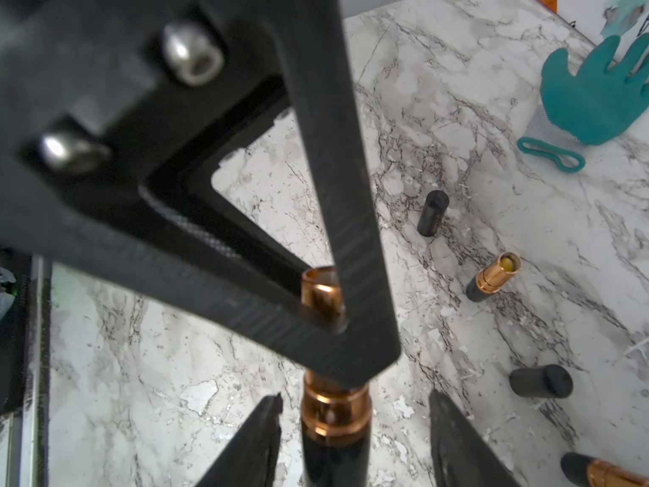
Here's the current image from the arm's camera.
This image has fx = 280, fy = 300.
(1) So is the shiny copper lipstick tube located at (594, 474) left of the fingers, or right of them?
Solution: Right.
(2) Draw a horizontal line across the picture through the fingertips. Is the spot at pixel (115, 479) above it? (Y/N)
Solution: N.
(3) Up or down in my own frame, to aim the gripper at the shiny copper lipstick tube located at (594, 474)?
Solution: Down.
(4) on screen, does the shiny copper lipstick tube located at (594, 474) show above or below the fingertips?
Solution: Below.
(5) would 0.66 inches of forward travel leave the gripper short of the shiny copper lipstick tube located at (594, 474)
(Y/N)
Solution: Y.
